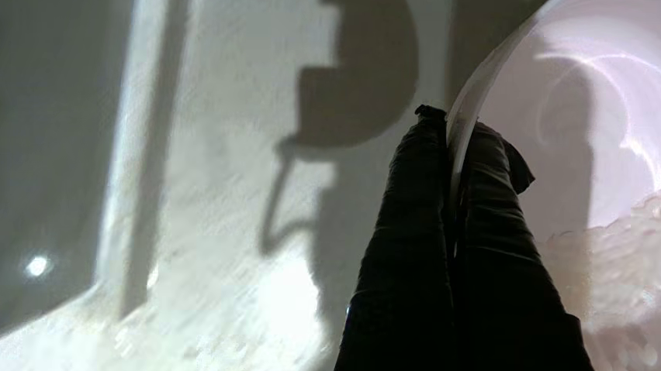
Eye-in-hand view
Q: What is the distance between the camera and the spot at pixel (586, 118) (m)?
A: 0.178
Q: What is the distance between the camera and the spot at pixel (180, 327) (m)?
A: 0.362
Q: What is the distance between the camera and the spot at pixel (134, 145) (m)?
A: 0.323
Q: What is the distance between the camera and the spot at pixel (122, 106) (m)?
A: 0.317
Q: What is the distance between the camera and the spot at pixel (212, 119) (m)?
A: 0.361
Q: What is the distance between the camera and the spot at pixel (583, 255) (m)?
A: 0.184
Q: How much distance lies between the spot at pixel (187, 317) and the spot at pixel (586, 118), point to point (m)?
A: 0.288
